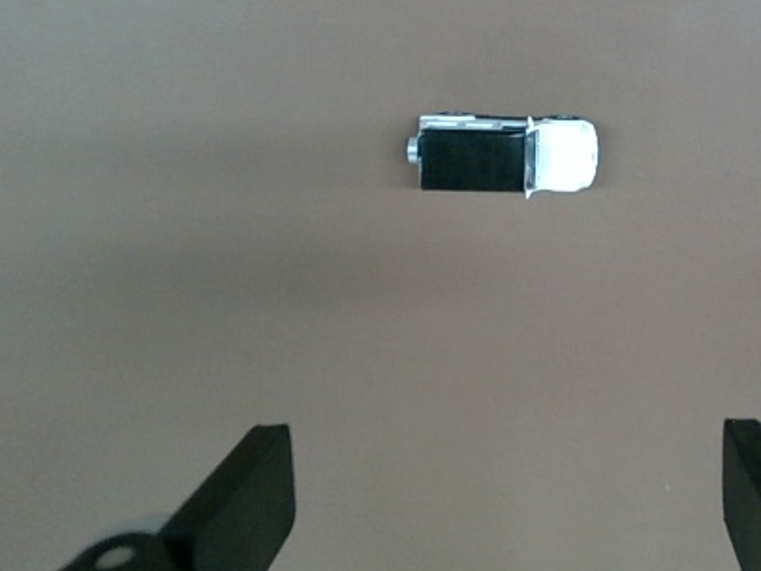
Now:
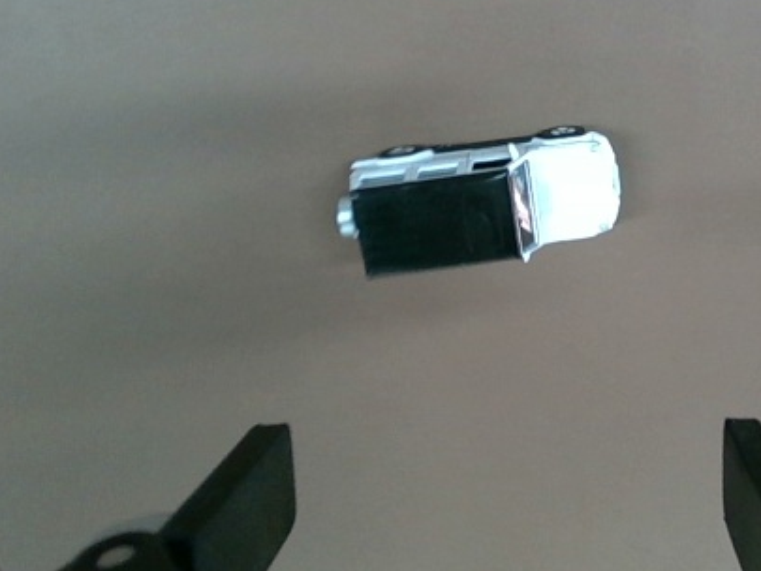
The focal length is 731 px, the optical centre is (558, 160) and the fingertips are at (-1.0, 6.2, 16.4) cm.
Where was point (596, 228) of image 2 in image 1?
[577, 186]
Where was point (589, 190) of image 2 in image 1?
[576, 157]
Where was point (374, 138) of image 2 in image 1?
[436, 104]
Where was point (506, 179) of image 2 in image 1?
[523, 138]
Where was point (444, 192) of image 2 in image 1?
[482, 139]
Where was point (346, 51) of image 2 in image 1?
[428, 42]
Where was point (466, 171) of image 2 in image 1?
[498, 129]
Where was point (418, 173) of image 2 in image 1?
[466, 126]
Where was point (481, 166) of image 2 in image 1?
[508, 128]
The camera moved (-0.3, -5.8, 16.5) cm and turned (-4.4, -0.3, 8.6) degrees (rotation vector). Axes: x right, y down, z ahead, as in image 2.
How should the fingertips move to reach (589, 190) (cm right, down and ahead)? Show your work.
In image 1: (576, 157)
Lens distortion: small
Corrected for the turn = (576, 157) rotated by (4.4, 0.3, -8.6) degrees = (575, 98)
Parallax in y = 98 − 190 = -92 px
Pixels from centre = 98 − 160 = -62 px
Depth = (focal length × move down − pixels from centre × move ahead) ÷ parallax = (731 × (-5.8) − (-62) × 16.5) ÷ (-92) = (-4239.8 − (-1023)) ÷ (-92) = -3216.8 ÷ (-92) = 35.0 cm
Right of the camera = (x − centre x) × depth ÷ focal length = (589 − 558) × 35.0 ÷ 731 = 1.5 cm
Down from the camera = (y − centre y) × depth ÷ focal length = (190 − 160) × 35.0 ÷ 731 = 1.4 cm
From the fingertips = (right, down, depth) − fingertips = (1.5, 1.4, 35.0) − (-1.0, 6.2, 16.4) = (2.5, -4.8, 18.6) cm
Between the fingers? no
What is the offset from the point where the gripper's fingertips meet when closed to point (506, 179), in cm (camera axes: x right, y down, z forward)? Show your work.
In image 1: (523, 138)
Lens distortion: small
Corrected for the turn = (523, 138) rotated by (4.4, 0.3, -8.6) degrees = (520, 87)
Parallax in y = 87 − 179 = -92 px
Pixels from centre = 87 − 160 = -73 px
Depth = (focal length × move down − pixels from centre × move ahead) ÷ parallax = (731 × (-5.8) − (-73) × 16.5) ÷ (-92) = (-4239.8 − (-1204.5)) ÷ (-92) = -3035.3 ÷ (-92) = 33.0 cm
Right of the camera = (x − centre x) × depth ÷ focal length = (506 − 558) × 33.0 ÷ 731 = -2.3 cm
Down from the camera = (y − centre y) × depth ÷ focal length = (179 − 160) × 33.0 ÷ 731 = 0.9 cm
From the fingertips = (right, down, depth) − fingertips = (-2.3, 0.9, 33.0) − (-1.0, 6.2, 16.4) = (-1.3, -5.3, 16.6) cm
Between the fingers? no
